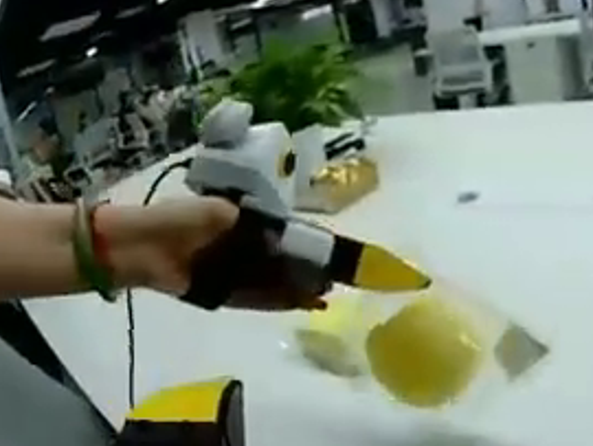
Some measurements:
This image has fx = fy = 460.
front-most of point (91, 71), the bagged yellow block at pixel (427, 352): bagged yellow block at pixel (427, 352)
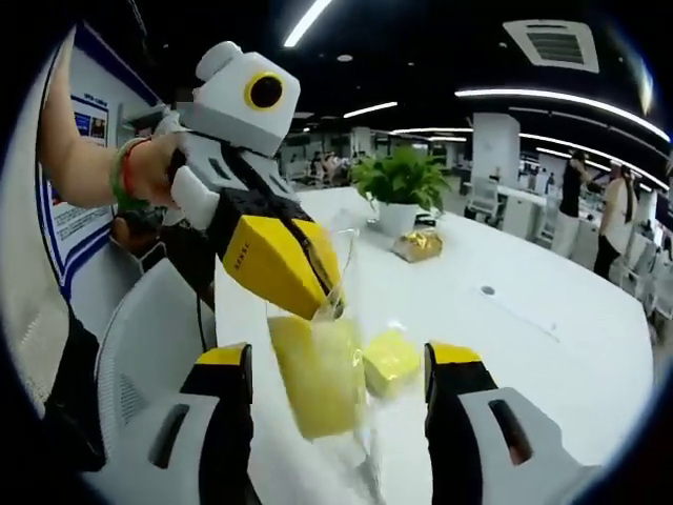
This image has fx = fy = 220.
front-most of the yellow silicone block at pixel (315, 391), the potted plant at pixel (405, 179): yellow silicone block
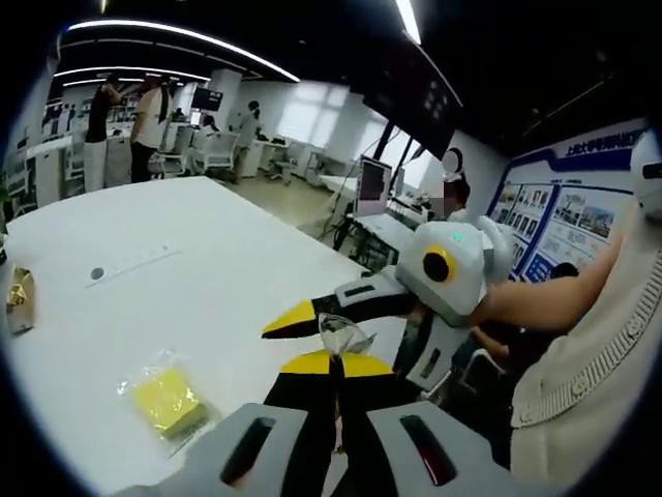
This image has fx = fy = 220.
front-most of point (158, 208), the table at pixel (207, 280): table at pixel (207, 280)
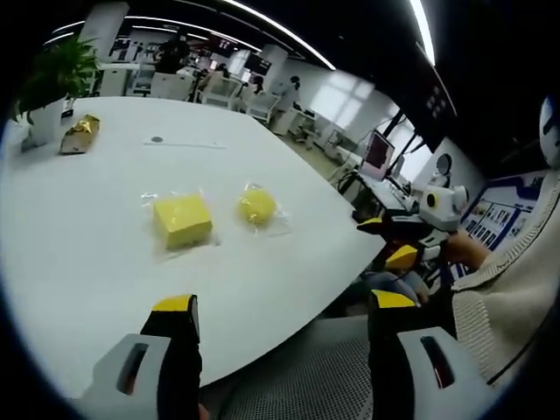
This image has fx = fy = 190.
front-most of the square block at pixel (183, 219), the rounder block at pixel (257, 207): square block
